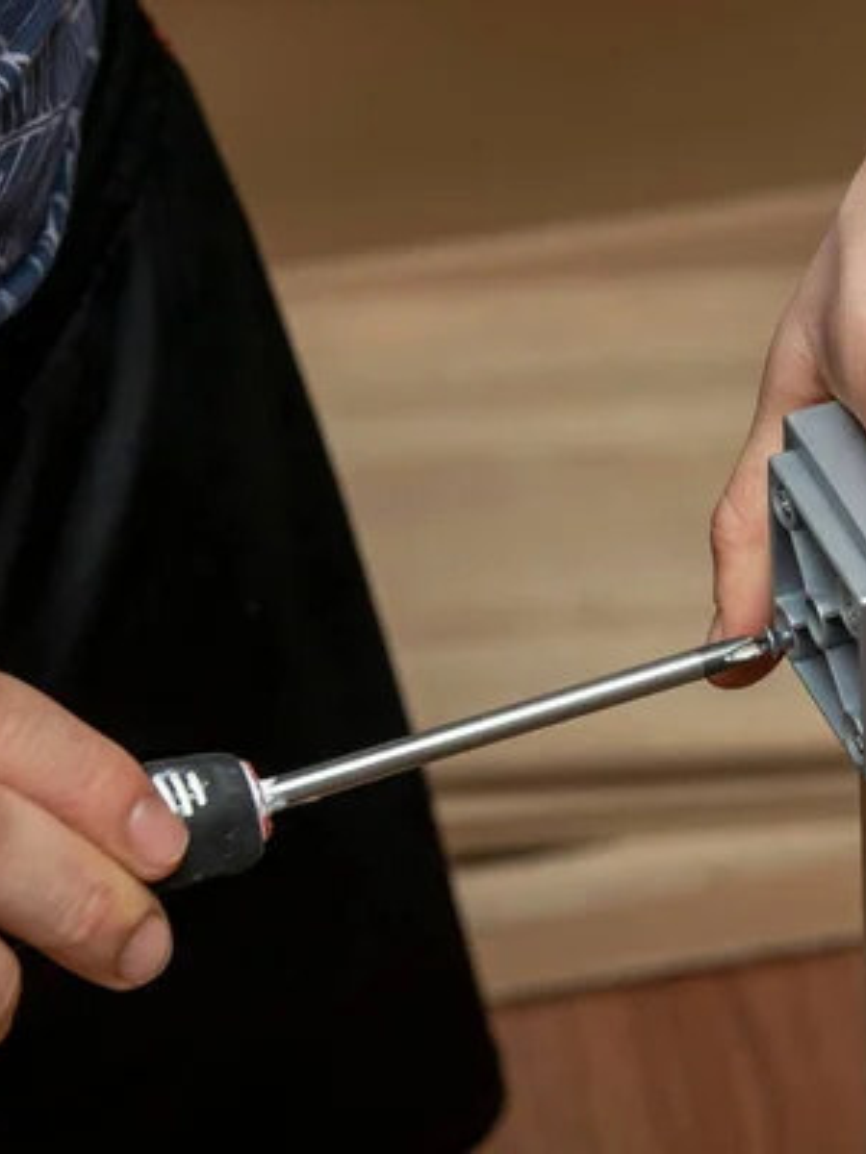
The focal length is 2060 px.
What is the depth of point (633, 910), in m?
1.071
